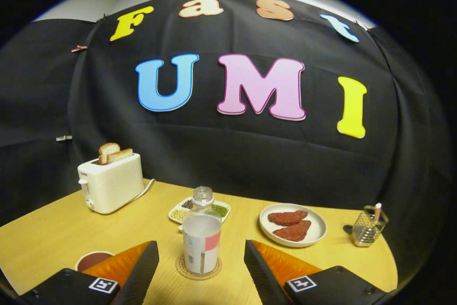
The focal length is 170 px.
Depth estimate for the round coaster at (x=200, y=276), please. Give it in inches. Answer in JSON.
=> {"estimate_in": 10}
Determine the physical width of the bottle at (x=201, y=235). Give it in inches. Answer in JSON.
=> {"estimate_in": 2}
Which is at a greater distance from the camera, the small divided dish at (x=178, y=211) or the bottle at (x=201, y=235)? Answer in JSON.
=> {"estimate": "small divided dish"}
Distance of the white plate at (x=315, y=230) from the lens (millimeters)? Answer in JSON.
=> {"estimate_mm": 377}
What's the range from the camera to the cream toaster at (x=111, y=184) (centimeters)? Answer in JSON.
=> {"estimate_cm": 46}
